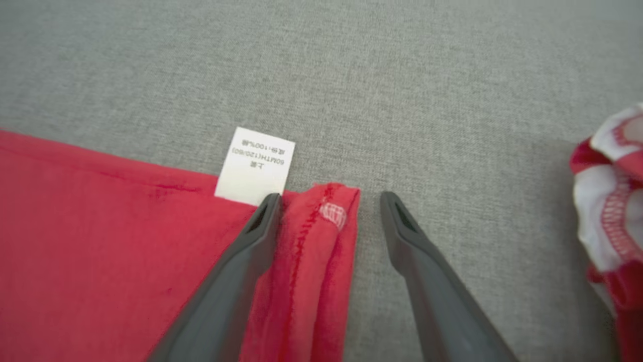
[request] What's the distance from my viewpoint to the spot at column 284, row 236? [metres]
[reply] 0.090 metres
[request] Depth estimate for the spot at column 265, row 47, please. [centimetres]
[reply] 14.1 centimetres
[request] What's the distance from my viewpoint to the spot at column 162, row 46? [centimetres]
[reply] 14.0 centimetres
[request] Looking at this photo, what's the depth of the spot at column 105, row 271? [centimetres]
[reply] 9.1 centimetres
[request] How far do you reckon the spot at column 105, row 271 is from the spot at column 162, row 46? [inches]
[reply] 4.8 inches
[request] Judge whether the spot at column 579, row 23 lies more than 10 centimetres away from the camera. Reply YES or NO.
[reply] YES
